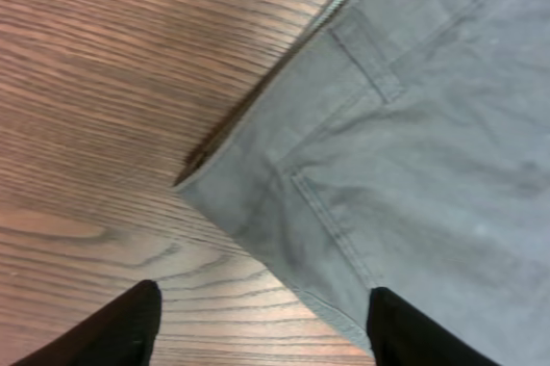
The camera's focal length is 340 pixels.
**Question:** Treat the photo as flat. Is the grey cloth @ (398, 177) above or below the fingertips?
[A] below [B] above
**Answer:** B

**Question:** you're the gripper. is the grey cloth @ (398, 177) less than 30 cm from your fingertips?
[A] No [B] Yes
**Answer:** B

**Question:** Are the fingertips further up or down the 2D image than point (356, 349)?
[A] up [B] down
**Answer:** A

